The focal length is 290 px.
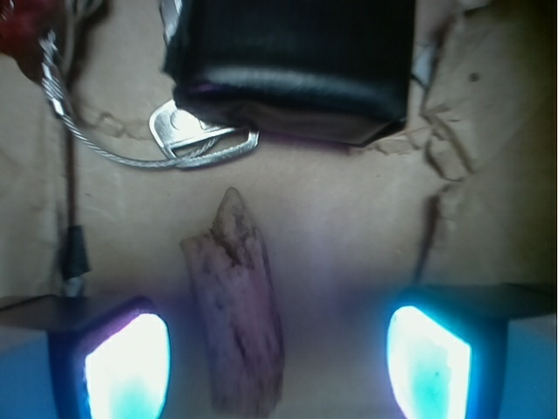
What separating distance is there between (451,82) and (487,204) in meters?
0.039

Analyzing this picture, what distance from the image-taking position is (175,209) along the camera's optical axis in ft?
0.270

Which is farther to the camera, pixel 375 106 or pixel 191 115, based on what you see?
pixel 191 115

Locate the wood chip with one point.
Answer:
(234, 305)

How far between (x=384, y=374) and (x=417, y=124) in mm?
80

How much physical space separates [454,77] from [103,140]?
0.337 ft

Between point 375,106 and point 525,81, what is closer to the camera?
point 375,106

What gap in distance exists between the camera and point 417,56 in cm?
7.9

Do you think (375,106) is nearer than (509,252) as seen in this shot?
Yes

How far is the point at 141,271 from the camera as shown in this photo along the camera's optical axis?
8.4 centimetres

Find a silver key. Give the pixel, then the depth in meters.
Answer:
(196, 140), 0.079 meters

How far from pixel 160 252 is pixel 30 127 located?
0.050 meters

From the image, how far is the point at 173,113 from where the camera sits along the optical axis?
3.05 inches

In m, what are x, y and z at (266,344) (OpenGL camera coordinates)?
(0.000, -0.036, -0.078)

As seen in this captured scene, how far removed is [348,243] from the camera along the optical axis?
87 mm

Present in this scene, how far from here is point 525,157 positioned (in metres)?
0.085

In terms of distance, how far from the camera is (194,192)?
8.2 cm

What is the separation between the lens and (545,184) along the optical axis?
8.7 centimetres

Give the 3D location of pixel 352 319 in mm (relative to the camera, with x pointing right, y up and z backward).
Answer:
(28, -33, -90)

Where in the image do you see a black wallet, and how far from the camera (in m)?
[292,61], 0.053 m
